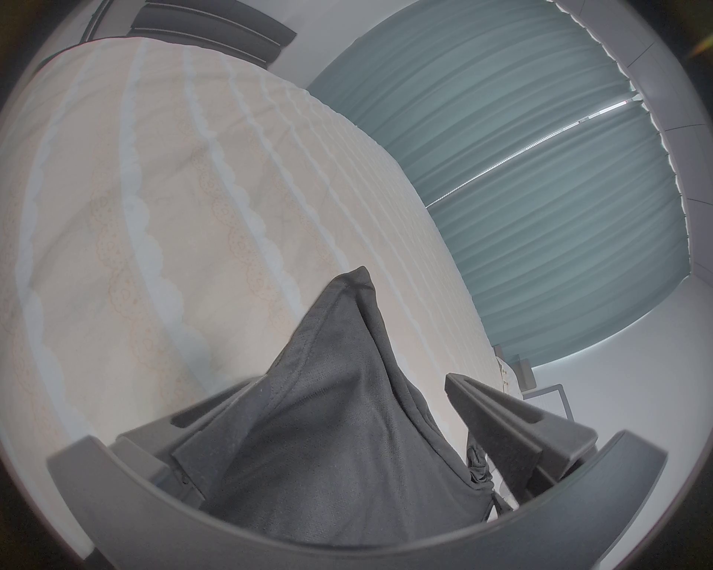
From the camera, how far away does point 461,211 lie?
1239 mm

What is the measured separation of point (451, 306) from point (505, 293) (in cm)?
116.0

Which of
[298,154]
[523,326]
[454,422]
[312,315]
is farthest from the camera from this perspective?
[523,326]

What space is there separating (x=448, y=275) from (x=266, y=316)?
693mm

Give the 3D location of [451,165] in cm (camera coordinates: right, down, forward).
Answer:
(69.3, -86.2, 115.6)

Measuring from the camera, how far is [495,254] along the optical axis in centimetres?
121.8

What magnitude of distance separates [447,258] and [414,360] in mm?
745

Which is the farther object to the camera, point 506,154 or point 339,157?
point 506,154

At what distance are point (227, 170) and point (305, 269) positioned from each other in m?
0.113

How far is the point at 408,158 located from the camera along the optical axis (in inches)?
50.32

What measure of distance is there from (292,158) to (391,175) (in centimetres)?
54.7

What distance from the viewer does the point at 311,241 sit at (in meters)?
0.179

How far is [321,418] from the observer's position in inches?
4.27

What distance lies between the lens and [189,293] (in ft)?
0.282

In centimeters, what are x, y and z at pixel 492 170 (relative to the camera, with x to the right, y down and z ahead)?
(95.0, -79.1, 103.3)

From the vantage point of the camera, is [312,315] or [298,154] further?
[298,154]

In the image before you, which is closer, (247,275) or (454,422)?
(247,275)

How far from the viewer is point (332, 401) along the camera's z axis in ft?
0.396

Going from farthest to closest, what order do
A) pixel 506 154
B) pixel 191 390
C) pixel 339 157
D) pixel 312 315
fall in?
pixel 506 154 → pixel 339 157 → pixel 312 315 → pixel 191 390

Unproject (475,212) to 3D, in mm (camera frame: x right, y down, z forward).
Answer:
(863, -519, 1194)

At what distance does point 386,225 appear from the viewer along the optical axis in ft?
1.167

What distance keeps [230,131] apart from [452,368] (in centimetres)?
50.6

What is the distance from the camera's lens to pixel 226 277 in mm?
106
